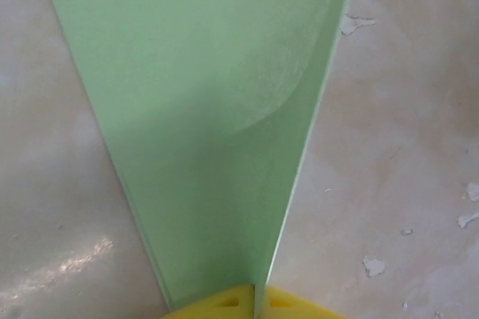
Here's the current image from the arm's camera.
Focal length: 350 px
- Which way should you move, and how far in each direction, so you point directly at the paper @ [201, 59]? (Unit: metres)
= left 0.015; up 0.059
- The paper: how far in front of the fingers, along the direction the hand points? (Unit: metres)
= 0.034
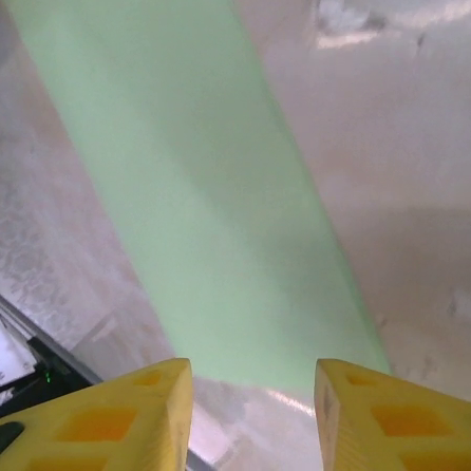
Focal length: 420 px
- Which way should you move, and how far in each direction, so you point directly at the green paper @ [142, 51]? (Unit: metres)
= left 0.028; up 0.066
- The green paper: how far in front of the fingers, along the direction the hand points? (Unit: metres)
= 0.045
